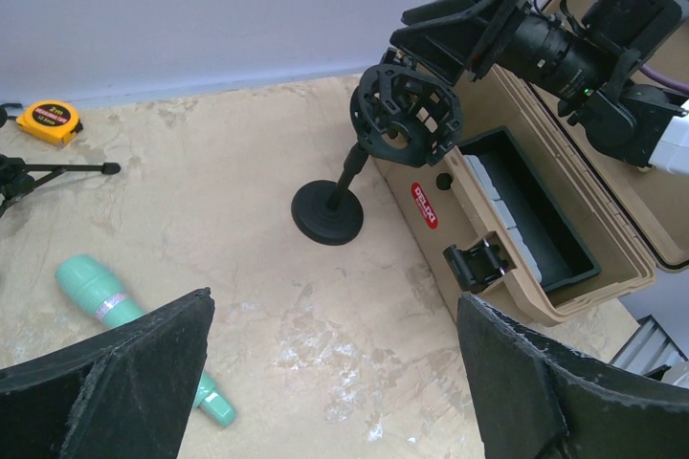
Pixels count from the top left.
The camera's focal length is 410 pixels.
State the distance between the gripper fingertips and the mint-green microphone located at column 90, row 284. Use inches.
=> 14.6
